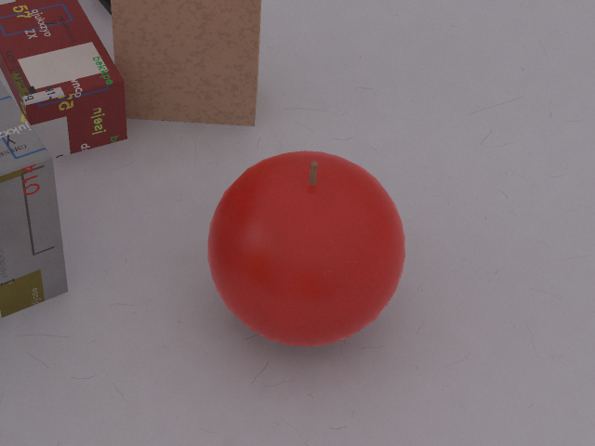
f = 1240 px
Say the depth of the spot at pixel column 257, row 38. Report lengths in centimeters.
55.6

Distance of the spot at pixel column 156, row 64 relative to the spot at pixel column 246, row 135 in centimeters?
5.5

If I'm looking through this camera, how far away is the spot at pixel column 499, row 135 in centimeters?
60.1

What depth does the camera see the spot at pixel column 246, row 135 at in centimeters?
59.1

